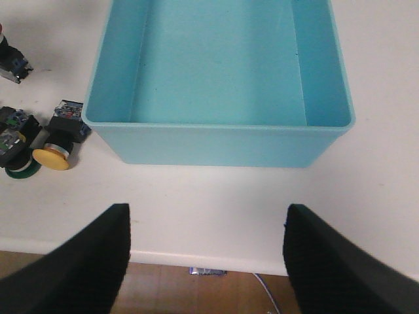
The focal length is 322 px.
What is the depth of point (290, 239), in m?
0.110
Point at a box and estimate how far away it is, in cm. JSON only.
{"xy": [219, 140], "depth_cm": 30.0}
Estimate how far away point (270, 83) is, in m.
0.411
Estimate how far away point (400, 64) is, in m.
0.432
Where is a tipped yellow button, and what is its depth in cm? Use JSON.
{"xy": [52, 158], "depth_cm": 34.3}
